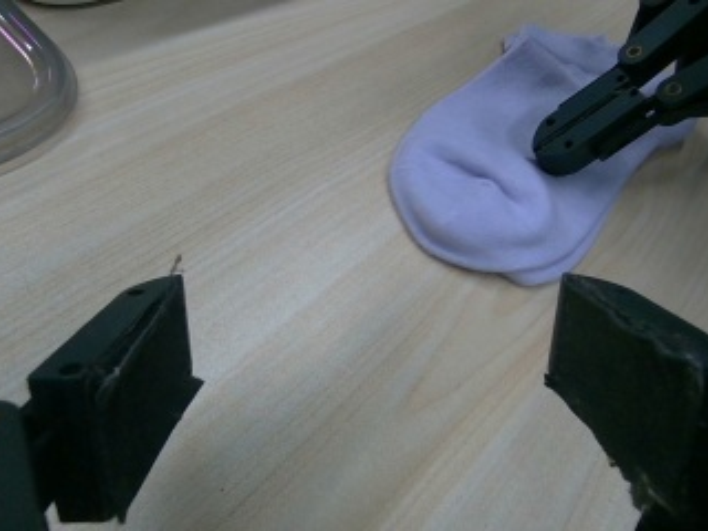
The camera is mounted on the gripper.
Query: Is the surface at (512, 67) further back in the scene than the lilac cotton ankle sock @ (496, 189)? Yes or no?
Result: Yes
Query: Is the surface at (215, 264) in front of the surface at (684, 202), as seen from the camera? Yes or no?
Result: Yes
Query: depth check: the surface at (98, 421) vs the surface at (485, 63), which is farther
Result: The surface at (485, 63)
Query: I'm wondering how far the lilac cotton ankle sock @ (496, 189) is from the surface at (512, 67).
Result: 9.1 centimetres
